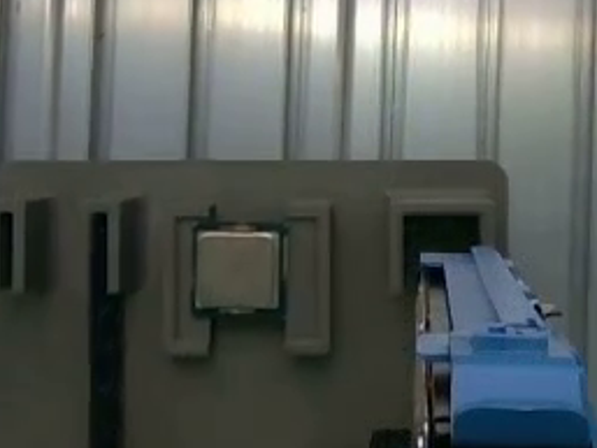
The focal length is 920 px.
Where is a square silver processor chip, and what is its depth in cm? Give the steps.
Pixel: (240, 265)
Edges: (196, 271), (279, 271)
Size in pixels = 279 - 196 = 83 px
Real size ≈ 3.2 cm
Depth = focal length · real size / size in pixels = 920 · 3.2 / 83 = 35.5 cm
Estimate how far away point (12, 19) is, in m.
0.38
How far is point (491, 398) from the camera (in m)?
0.12
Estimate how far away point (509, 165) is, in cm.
38.4
